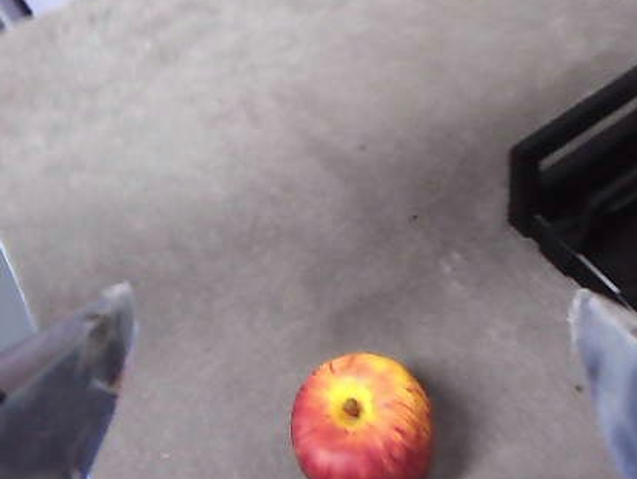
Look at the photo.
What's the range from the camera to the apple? 0.328m
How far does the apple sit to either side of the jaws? 0.002m right
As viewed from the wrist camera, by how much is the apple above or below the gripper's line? 0.154m down
